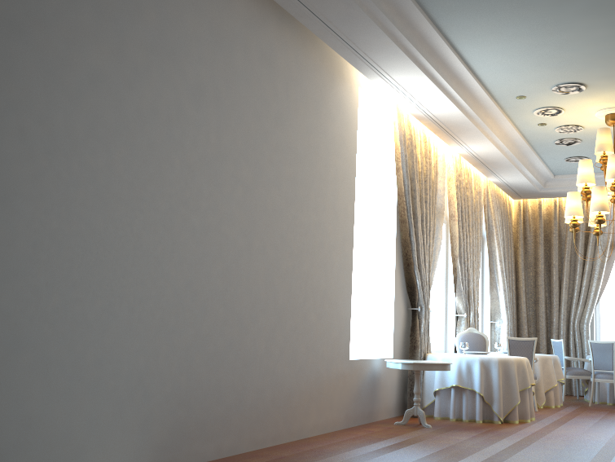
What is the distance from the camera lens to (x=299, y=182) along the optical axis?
7.41 metres

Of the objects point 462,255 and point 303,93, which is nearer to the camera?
point 303,93

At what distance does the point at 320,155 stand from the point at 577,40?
121 inches

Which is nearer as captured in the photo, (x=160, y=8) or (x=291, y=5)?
(x=160, y=8)

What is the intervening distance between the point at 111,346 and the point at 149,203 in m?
1.07

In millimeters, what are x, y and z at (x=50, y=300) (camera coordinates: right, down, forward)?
(-1585, 426, 4549)

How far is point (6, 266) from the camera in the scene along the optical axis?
427 cm

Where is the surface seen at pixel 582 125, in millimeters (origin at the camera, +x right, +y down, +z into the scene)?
(4191, -1599, 10784)

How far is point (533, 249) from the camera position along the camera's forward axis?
50.2ft

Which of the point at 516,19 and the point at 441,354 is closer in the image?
the point at 516,19

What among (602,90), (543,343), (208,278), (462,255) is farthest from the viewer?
(543,343)

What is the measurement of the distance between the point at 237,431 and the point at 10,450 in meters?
2.37

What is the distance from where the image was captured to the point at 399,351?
32.1ft

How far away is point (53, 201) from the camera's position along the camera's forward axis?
459 cm

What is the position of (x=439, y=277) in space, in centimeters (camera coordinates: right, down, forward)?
(227, 80, 1235)

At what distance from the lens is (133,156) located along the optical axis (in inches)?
206

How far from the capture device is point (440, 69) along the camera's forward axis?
844 cm

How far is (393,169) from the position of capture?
9931 millimetres

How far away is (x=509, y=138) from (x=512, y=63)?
3.08 metres

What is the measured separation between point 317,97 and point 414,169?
8.78ft

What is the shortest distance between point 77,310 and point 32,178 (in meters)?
0.90

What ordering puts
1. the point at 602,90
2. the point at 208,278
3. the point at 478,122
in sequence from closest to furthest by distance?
1. the point at 208,278
2. the point at 602,90
3. the point at 478,122

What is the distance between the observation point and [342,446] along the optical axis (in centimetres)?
690
